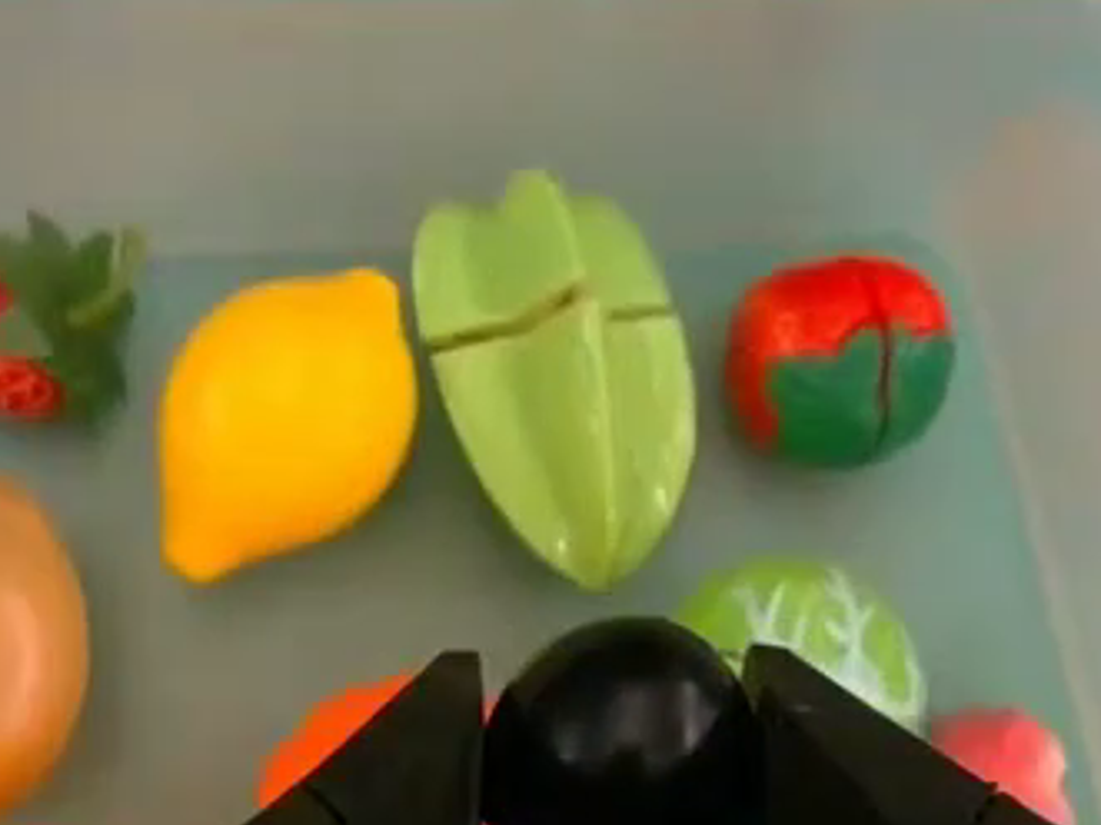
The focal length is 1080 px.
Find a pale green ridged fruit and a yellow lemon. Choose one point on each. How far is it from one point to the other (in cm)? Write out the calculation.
Pale green ridged fruit: at (563, 374), depth ≈ 19.1 cm
Yellow lemon: at (281, 417), depth ≈ 18.2 cm
Offset across the image ≈ 4.9 cm
Depth offset = 19.1 − 18.2 = 0.9 cm
Total distance = √(offset across the image² + depth offset²) = √(4.9² + 0.9²) = 5.0 cm
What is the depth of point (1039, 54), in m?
0.284
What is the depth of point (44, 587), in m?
0.169
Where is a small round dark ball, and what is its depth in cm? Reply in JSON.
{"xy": [623, 750], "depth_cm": 8.4}
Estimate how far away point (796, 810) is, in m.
0.084
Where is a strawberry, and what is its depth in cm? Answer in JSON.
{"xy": [14, 317], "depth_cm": 18.5}
